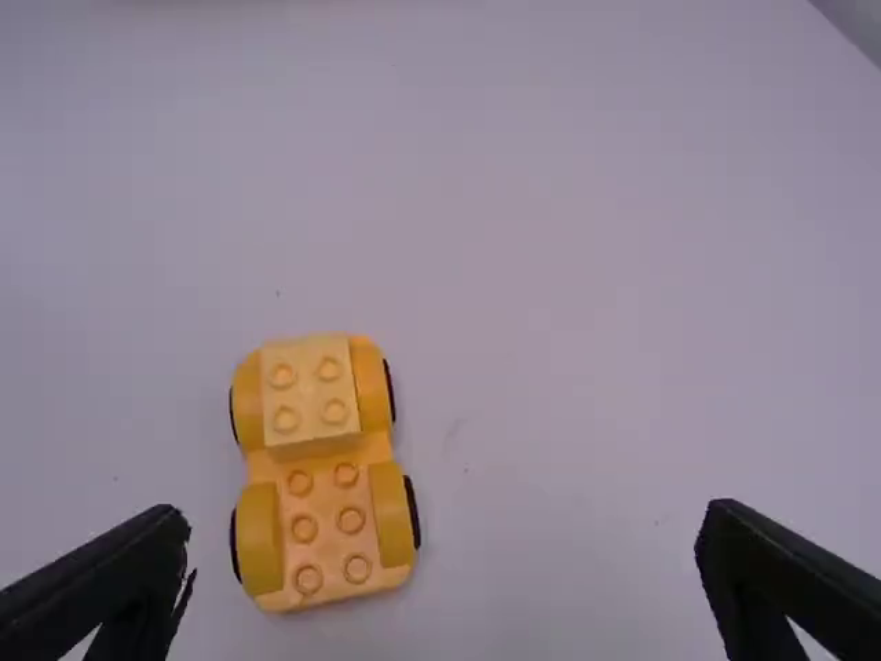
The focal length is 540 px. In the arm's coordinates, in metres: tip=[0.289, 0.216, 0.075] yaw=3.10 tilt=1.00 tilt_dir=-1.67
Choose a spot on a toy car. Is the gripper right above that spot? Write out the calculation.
Toy car: at (325, 519)
Going straight down, the gripper lands at: (417, 600)
Gap right in the picture: about -0.032 m
Gap up in the picture: about 0.023 m
Picture right, in the arm's axes = (cos(yaw), sin(yaw)) = (cos(3.10), sin(3.10)) = (-0.999, 0.042)
Picture up, in the arm's axes = (-sin(yaw), cos(yaw)) = (-0.042, -0.999)
Move = gap right * picture right + gap up * picture up = -0.032 * (-0.999, 0.042) + 0.023 * (-0.042, -0.999) = (0.031, -0.024) m
Goal = tip + move = (0.289, 0.216) + (0.031, -0.024) = (0.320, 0.192) m
Distance to move = sqrt(0.031^2 + (-0.024)^2) = 0.039 m
Lined up (within 0.02 m)? 0.039 >= 0.02, so no
